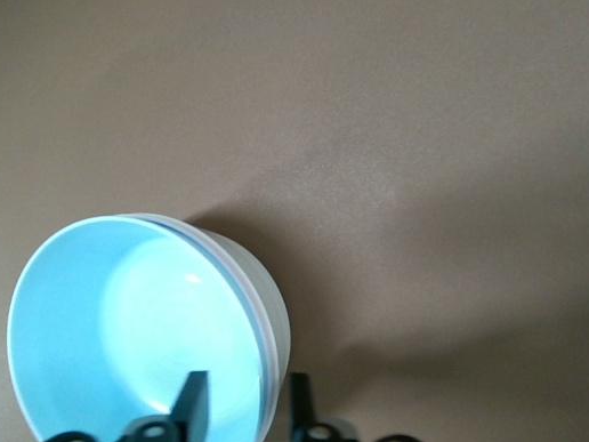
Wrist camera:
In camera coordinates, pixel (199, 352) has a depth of 8.1 in.
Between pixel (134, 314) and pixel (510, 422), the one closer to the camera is pixel (510, 422).
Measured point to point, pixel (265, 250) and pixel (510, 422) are 4.9 in apart.
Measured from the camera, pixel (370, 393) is 7.7 in away.
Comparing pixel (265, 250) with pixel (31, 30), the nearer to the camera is pixel (265, 250).
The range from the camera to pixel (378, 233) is 7.5 in.
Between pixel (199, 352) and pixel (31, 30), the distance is 8.3 in.
